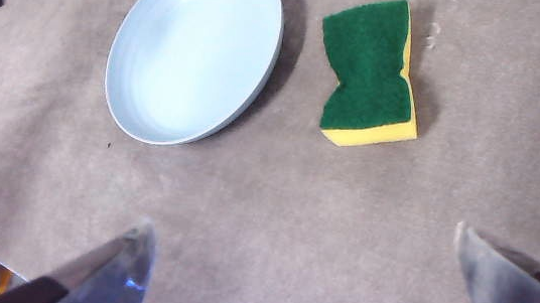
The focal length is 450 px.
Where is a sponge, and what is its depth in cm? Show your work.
Pixel: (371, 106)
Edges: (361, 6), (369, 143)
Size in pixels = √((369 − 361)² + (143 − 6)²) = 137 px
Real size ≈ 10.3 cm
Depth = focal length × real size / size in pixels = 450 × 10.3 / 137 = 33.8 cm
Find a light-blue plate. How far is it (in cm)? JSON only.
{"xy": [195, 45], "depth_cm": 44.6}
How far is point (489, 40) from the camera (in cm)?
32.7
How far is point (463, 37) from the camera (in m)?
0.337
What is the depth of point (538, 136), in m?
0.294
